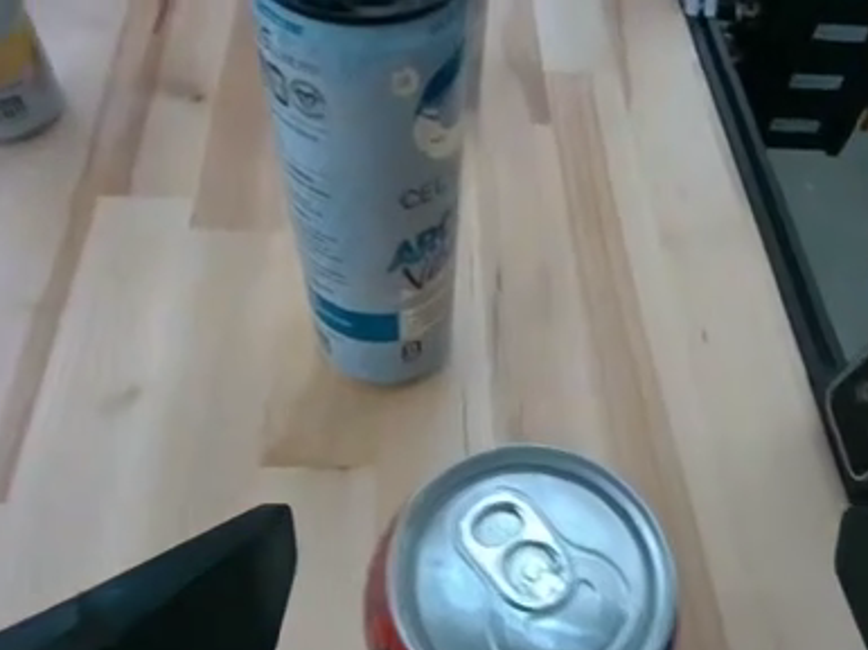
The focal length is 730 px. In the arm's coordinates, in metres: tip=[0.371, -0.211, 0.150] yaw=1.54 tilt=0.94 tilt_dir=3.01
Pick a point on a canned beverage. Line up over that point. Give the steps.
Canned beverage: pixel (524, 572)
Spot straight below the gripper: (534, 609)
Error right in the image ≈ -0.002 m
Error up in the image ≈ 0.008 m
Image right, in the arm's axes = (cos(yaw), sin(yaw)) = (cos(1.54), sin(1.54)) = (0.031, 1.000)
Image up, in the arm's axes = (-sin(yaw), cos(yaw)) = (-1.000, 0.031)
Move = error right × image right + error up × image up = -0.002 × (0.031, 1.000) + 0.008 × (-1.000, 0.031) = (-0.008, -0.002) m
Target = tip + move = (0.371, -0.211) + (-0.008, -0.002) = (0.363, -0.213) m
Distance to move = √((-0.008)² + (-0.002)²) = 0.008 m
Lined up before moving (within 0.02 m)? 0.008 < 0.02, so yes
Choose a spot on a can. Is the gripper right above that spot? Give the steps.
Can: pixel (364, 55)
Spot straight below the gripper: (534, 609)
Error right in the image ≈ -0.044 m
Error up in the image ≈ 0.126 m
Image right, in the arm's axes = (cos(yaw), sin(yaw)) = (cos(1.54), sin(1.54)) = (0.031, 1.000)
Image up, in the arm's axes = (-sin(yaw), cos(yaw)) = (-1.000, 0.031)
Move = error right × image right + error up × image up = -0.044 × (0.031, 1.000) + 0.126 × (-1.000, 0.031) = (-0.127, -0.040) m
Target = tip + move = (0.371, -0.211) + (-0.127, -0.040) = (0.244, -0.251) m
Distance to move = √((-0.127)² + (-0.040)²) = 0.133 m
Lined up (within 0.02 m)? 0.133 ≥ 0.02, so no
